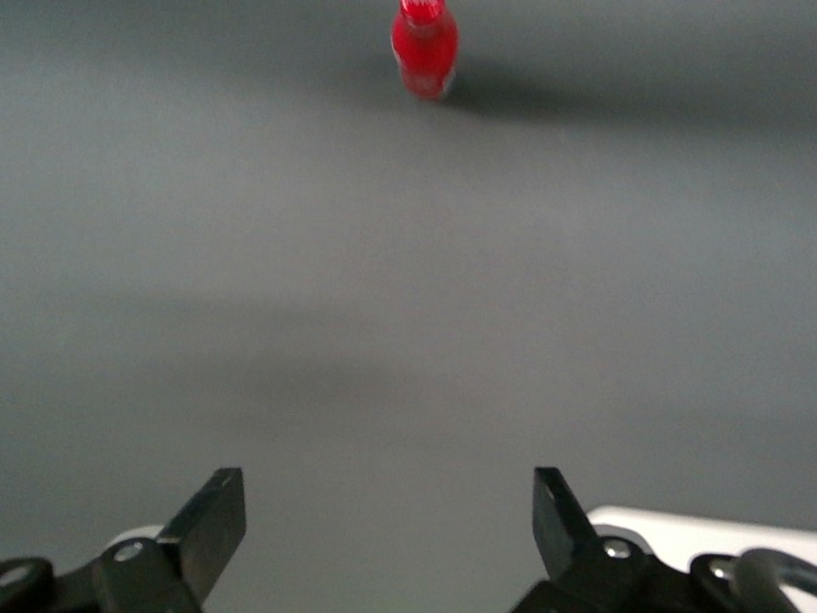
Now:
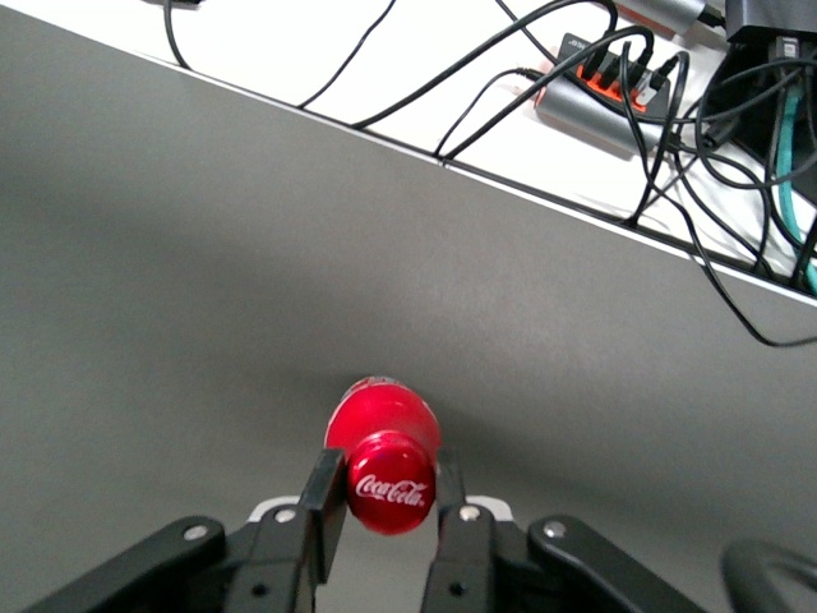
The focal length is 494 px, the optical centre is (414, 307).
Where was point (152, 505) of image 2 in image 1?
[303, 169]
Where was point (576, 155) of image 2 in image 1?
out of view
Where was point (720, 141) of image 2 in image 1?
out of view
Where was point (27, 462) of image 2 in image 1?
[226, 158]
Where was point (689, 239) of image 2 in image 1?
out of view
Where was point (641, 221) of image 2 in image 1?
out of view
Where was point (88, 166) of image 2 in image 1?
out of view
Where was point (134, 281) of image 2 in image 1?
[249, 25]
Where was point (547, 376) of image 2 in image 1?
[549, 22]
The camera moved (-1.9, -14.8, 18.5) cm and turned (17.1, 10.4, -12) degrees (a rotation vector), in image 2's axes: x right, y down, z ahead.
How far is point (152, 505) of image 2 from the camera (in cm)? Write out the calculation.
In image 1: (303, 169)
Lens distortion: small
Corrected for the turn = (303, 169) rotated by (-17.1, -10.4, 12) degrees = (228, 286)
Parallax in y = 286 - 505 = -219 px
Pixels from centre = 286 - 307 = -21 px
Depth = (focal length * move down - pixels from centre * move ahead) / parallax = (494 * (-14.8) - (-21) * 18.5) / (-219) = (-7311.2 - (-388.5)) / (-219) = -6922.7 / (-219) = 31.6 cm
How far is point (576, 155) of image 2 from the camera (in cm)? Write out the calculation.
In image 1: out of view, so can't triangulate
Depth ≈ 37.7 cm
